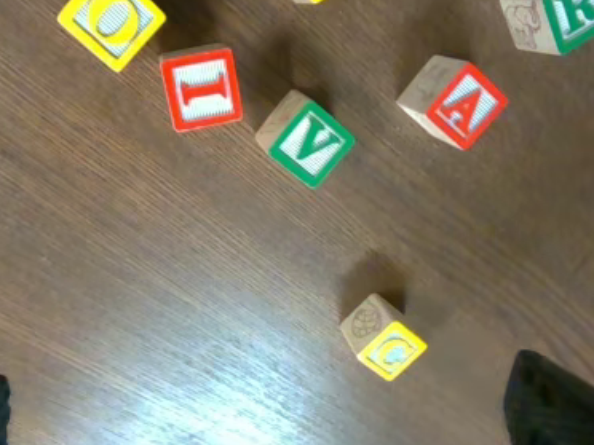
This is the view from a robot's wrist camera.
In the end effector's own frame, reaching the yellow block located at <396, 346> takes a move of 0.085 m right, 0.119 m down and 0.149 m forward.
